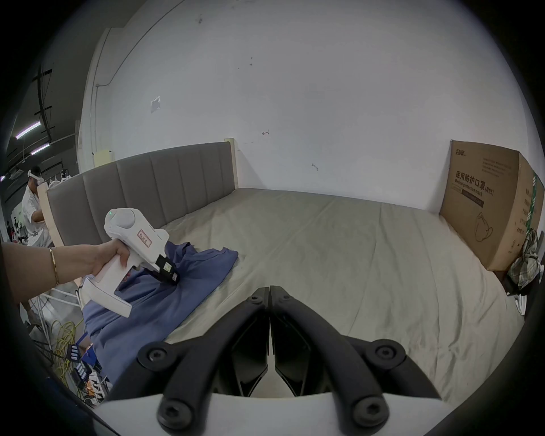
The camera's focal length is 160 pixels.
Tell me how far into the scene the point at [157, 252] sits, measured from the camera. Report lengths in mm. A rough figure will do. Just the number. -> 285
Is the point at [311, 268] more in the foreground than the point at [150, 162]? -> Yes
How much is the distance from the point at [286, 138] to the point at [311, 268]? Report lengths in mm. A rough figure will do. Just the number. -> 838
